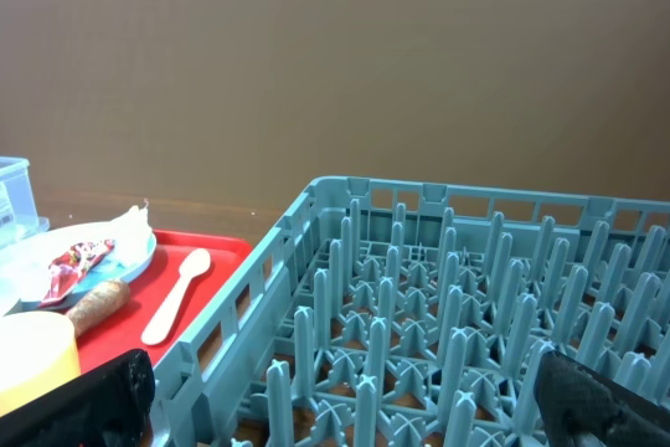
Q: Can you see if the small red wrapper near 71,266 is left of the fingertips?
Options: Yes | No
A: Yes
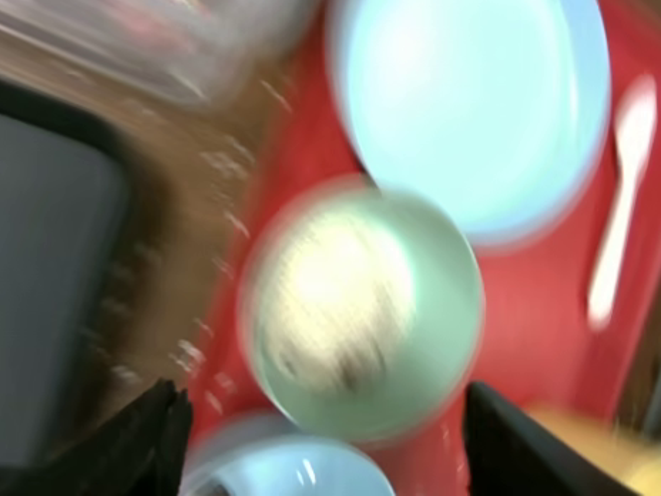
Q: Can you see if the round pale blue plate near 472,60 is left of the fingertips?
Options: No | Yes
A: No
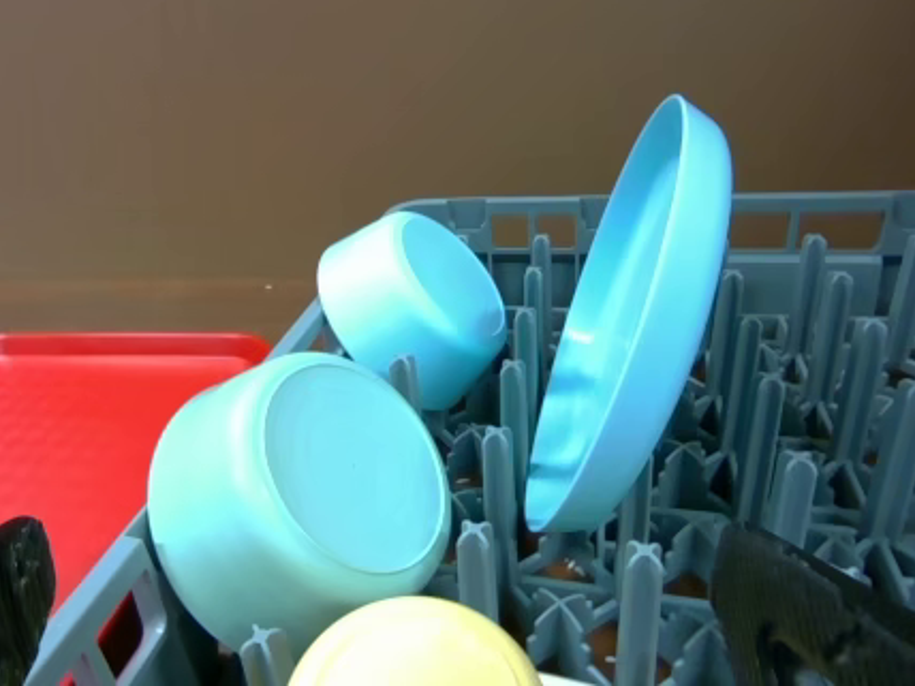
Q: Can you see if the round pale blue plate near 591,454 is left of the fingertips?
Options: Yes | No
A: No
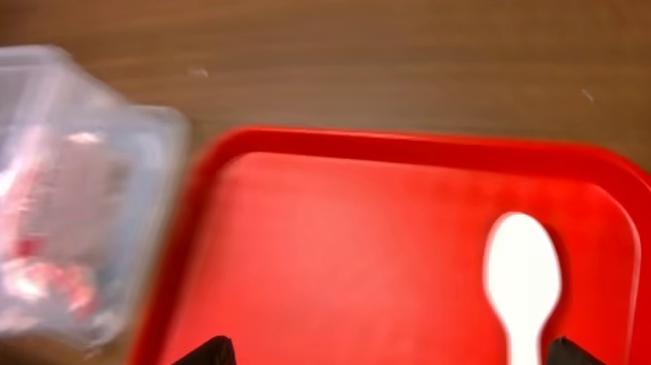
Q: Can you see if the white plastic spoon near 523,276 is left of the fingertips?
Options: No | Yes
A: No
